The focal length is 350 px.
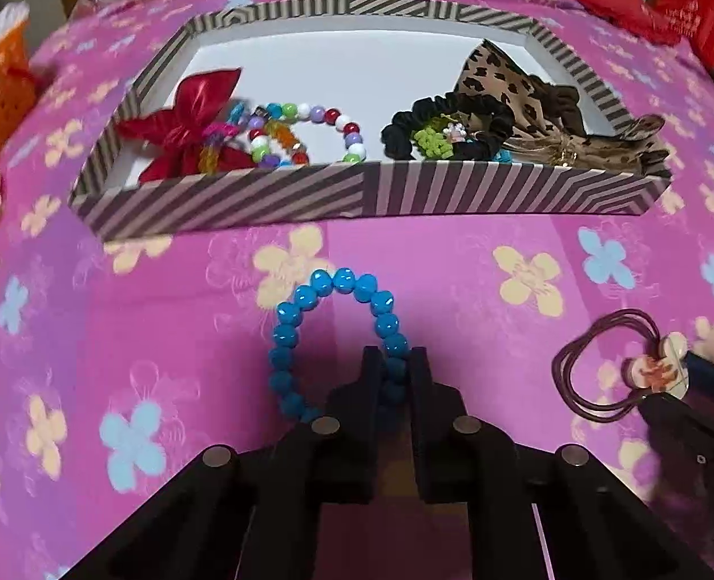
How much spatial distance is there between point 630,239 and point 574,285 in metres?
0.063

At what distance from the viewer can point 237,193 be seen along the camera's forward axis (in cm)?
13.6

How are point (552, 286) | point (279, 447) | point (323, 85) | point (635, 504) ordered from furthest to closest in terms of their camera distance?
point (323, 85) → point (552, 286) → point (279, 447) → point (635, 504)

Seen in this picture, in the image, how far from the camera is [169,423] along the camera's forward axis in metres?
0.120

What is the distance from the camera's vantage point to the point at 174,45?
0.679 ft

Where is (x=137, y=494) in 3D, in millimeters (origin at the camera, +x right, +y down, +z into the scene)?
(-92, 83, 105)

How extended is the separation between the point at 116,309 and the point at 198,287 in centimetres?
4.7

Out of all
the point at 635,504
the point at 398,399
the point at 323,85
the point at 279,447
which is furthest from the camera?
the point at 323,85

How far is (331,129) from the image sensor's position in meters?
0.189

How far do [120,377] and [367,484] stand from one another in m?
0.121

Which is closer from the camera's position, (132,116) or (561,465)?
(561,465)

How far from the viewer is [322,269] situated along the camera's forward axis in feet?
0.494

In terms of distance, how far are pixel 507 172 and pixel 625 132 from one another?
9.9 cm

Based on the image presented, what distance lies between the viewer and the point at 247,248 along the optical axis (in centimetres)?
15.6

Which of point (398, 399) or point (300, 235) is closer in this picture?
point (398, 399)

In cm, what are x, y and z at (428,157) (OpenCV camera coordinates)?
(3.6, -6.8, 17.0)

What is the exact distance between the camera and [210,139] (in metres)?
0.162

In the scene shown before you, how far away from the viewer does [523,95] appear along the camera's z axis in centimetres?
16.2

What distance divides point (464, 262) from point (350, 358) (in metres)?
0.066

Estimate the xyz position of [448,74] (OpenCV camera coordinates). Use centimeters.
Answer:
(6.5, -16.2, 22.2)

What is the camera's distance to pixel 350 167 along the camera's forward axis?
0.419ft

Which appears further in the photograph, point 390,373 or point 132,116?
point 132,116

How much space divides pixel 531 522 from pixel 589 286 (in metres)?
0.136
